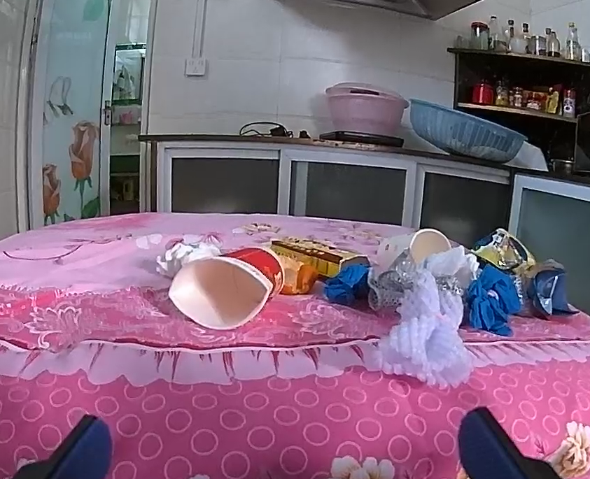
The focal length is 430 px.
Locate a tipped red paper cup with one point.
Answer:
[225,287]

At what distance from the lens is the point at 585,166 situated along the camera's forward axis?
1.426 meters

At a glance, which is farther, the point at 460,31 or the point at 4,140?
the point at 460,31

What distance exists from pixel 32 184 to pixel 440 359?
220.6 centimetres

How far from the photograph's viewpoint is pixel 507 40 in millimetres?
1963

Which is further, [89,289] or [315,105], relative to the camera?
[315,105]

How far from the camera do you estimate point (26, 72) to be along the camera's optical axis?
1.745m

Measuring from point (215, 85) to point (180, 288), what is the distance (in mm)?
1744

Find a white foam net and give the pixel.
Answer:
(428, 342)

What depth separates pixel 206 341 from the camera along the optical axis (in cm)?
30.7

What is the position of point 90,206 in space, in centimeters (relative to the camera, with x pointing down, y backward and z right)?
(-22.4, -236.1, -120.8)

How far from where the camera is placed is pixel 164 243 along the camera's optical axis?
0.612 metres

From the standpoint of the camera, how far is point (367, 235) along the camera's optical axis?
820 mm

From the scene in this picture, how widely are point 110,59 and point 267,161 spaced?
159.8cm

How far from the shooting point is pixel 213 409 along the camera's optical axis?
8.80 inches

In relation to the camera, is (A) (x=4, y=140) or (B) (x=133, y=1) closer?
(A) (x=4, y=140)

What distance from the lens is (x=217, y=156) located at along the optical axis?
1.420m

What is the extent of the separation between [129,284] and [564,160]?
197.5cm

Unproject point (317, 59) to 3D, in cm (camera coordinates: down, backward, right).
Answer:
(-87.6, -196.1, 11.1)
